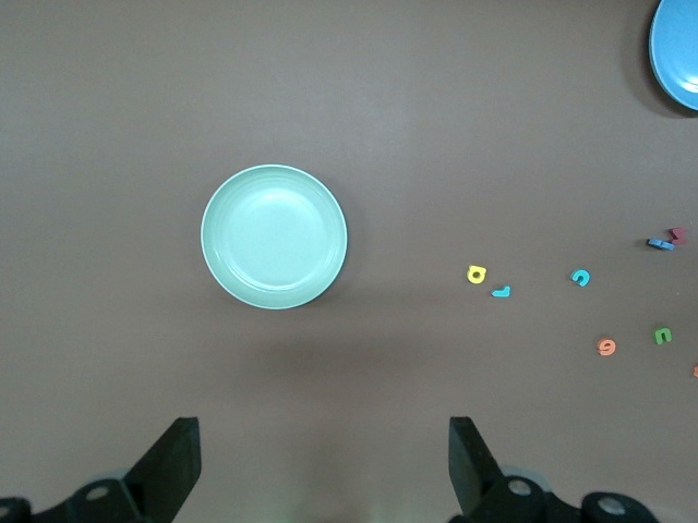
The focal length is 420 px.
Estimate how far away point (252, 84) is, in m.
0.564
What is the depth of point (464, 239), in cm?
60.9
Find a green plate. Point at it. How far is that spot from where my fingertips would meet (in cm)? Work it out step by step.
Where the fingertips would meet: at (325, 425), depth ≈ 16.4 cm
Green plate: at (274, 235), depth ≈ 59.2 cm
Ahead = object depth − fingertip depth = 59.2 − 16.4 = 42.8 cm
Right of the fingertips ≈ -9.9 cm
Down from the fingertips ≈ -10.5 cm
Straight-line distance = √(ahead² + right² + down²) = √(42.8² + (-9.9)² + (-10.5)²) = 45.2 cm
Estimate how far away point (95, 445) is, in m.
0.639
